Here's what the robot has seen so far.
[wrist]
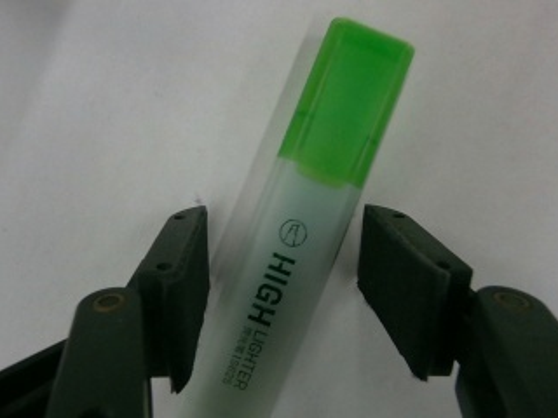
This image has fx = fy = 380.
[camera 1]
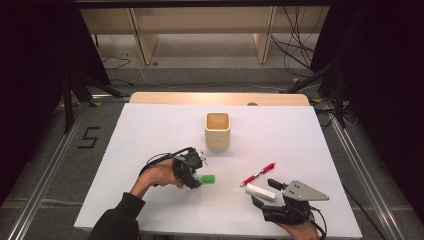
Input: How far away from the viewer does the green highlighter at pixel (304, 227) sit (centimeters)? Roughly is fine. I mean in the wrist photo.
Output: Roughly 10 centimetres.
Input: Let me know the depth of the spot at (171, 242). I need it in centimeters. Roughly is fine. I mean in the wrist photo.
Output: Roughly 8 centimetres.
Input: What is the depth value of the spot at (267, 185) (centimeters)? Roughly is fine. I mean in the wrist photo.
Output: Roughly 11 centimetres.
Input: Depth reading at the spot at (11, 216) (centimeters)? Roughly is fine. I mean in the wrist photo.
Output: Roughly 11 centimetres.
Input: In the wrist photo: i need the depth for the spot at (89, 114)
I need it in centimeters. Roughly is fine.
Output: Roughly 11 centimetres.
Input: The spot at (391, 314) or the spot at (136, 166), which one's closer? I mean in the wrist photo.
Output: The spot at (391, 314).
